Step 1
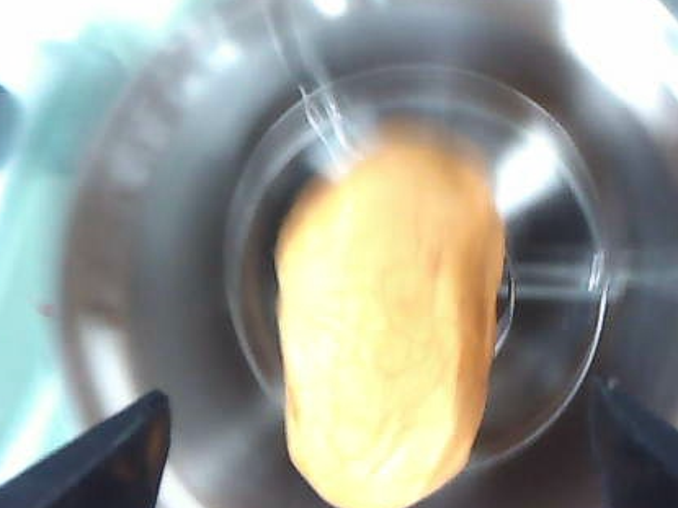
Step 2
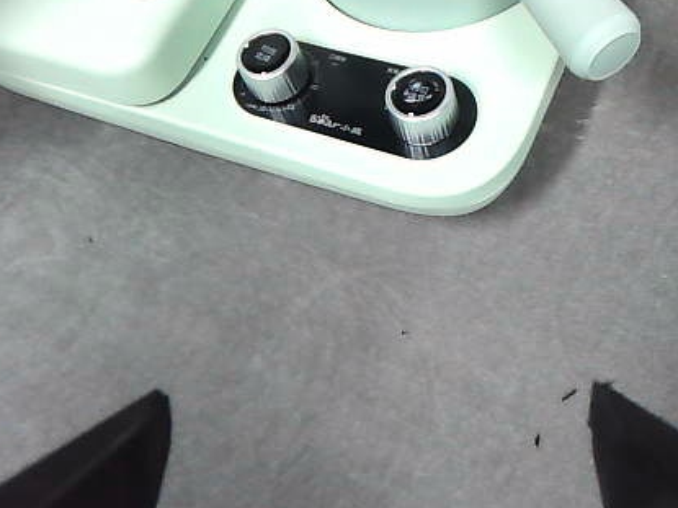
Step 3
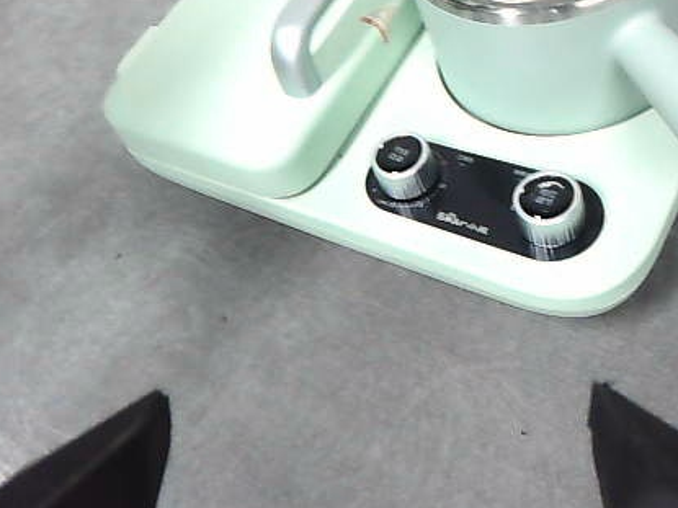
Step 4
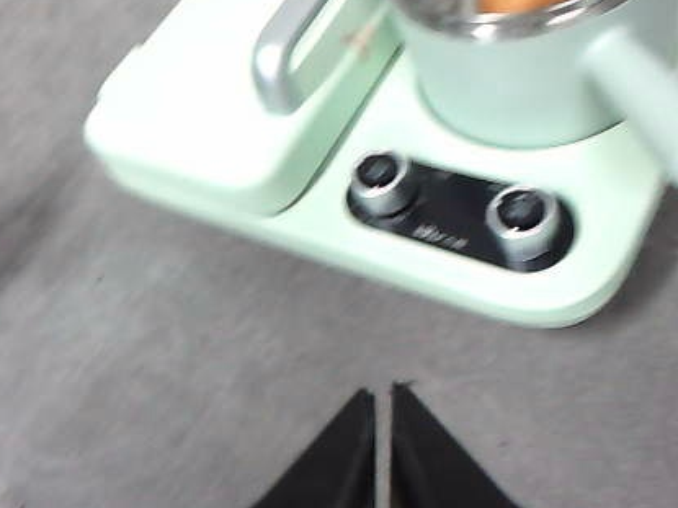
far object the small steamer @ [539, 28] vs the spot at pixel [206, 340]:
The spot at pixel [206, 340]
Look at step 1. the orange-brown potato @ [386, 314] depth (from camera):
0.167 metres
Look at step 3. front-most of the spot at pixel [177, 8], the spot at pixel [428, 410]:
The spot at pixel [428, 410]
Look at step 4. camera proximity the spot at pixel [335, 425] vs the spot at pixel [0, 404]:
The spot at pixel [335, 425]
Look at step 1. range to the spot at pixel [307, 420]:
0.174 metres
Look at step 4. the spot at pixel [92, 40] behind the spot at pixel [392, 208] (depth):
0.302 metres
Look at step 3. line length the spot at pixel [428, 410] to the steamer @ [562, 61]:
0.193 metres
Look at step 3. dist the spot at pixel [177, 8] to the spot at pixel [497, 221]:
0.290 metres
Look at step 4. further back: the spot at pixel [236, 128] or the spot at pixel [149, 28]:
The spot at pixel [149, 28]
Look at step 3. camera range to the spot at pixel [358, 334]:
0.434 metres
